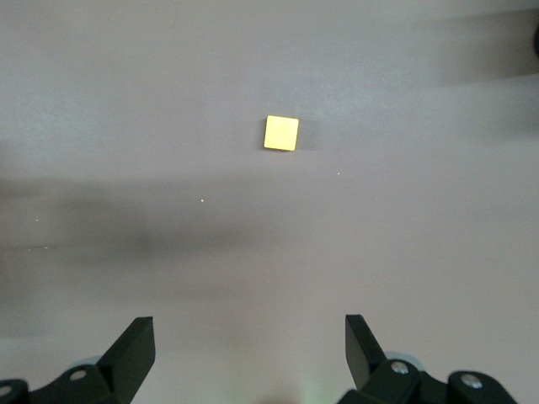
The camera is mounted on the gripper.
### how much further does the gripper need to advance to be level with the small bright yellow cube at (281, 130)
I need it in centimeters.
Approx. 37.3 cm.

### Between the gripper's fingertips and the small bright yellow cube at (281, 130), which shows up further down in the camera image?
The gripper's fingertips.

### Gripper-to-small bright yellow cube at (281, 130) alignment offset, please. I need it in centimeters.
Right by 3.0 cm and up by 13.4 cm.

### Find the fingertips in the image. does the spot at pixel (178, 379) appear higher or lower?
Lower.

